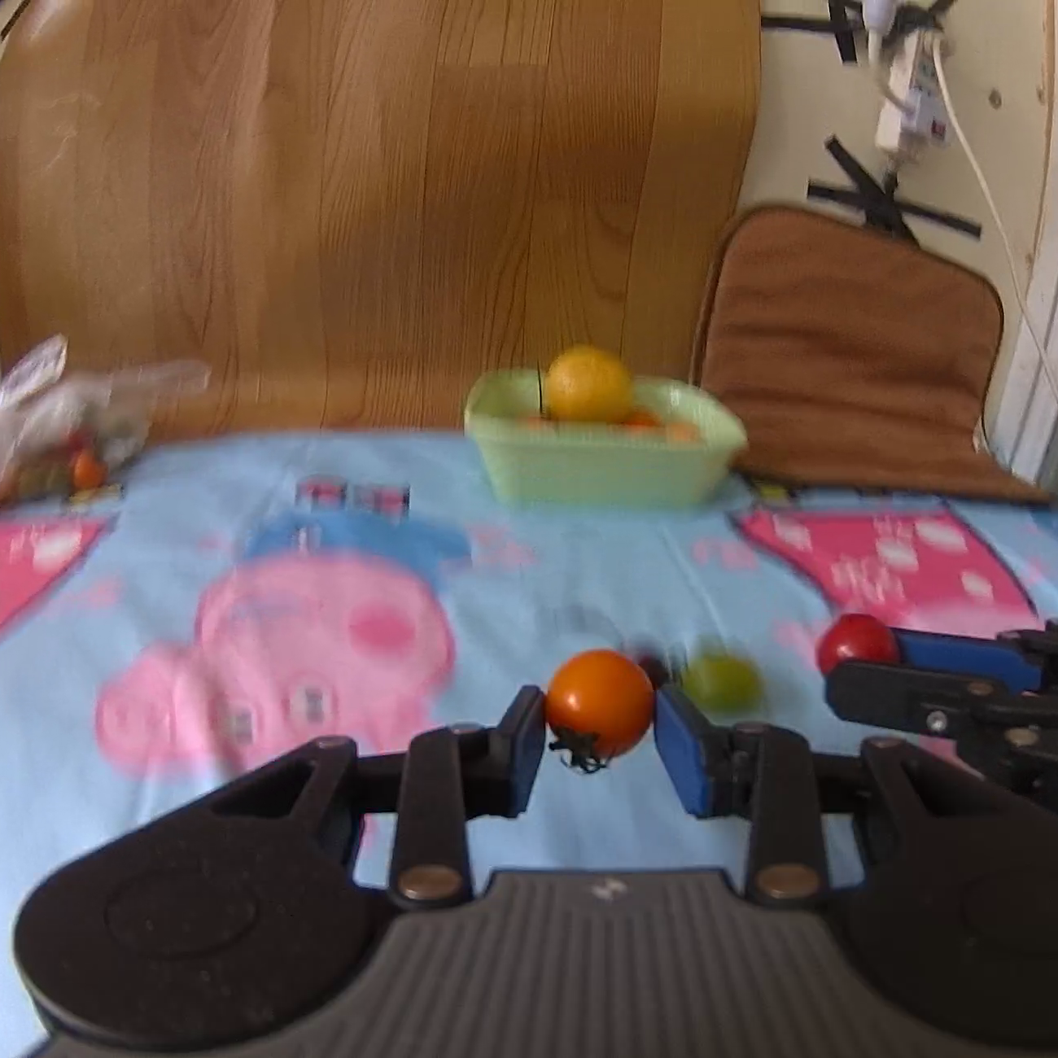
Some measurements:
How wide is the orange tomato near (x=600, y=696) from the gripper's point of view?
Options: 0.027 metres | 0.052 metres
0.027 metres
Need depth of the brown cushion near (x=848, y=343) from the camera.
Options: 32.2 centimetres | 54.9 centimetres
54.9 centimetres
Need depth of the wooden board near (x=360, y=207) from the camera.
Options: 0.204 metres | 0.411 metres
0.411 metres
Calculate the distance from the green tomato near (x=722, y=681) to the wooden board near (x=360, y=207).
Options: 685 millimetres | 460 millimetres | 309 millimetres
460 millimetres
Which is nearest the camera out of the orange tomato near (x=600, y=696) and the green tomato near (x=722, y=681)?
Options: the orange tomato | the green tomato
the orange tomato
